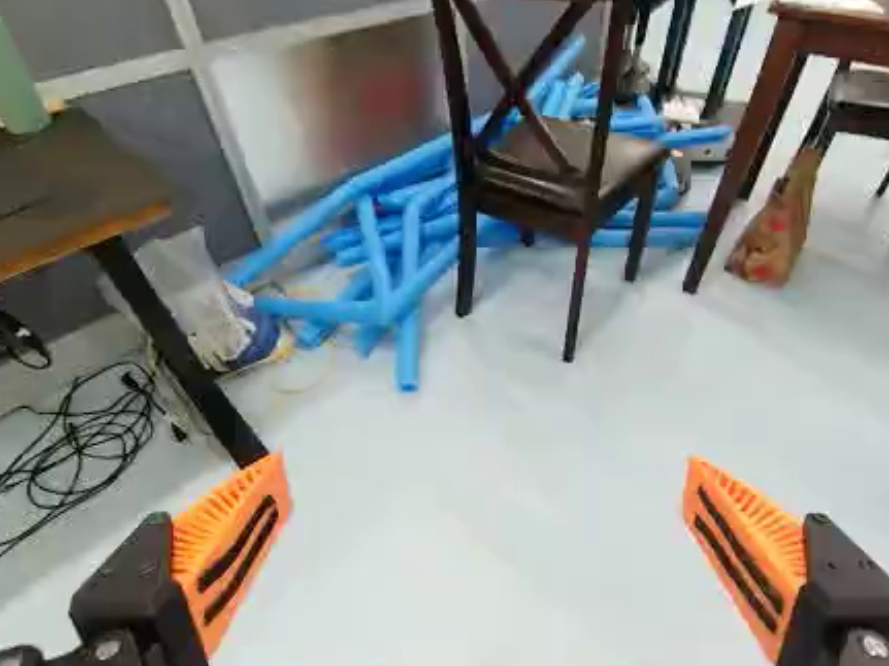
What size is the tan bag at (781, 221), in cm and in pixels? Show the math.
Actual size ≈ 44.3 cm
Endpoints: (751, 282), (817, 149)
Apparent size = sqrt((817 - 751)^2 + (282 - 149)^2) = 148 px
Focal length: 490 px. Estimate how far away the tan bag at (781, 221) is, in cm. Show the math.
Distance = focal length * actual size / apparent size = 490 * 44.3 / 148 = 146.7 cm
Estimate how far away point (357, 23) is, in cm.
141.7
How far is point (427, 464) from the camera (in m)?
1.131
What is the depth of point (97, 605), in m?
0.110
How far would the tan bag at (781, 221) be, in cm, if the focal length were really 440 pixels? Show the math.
Distance = focal length * actual size / apparent size = 440 * 44.3 / 148 = 131.7 cm
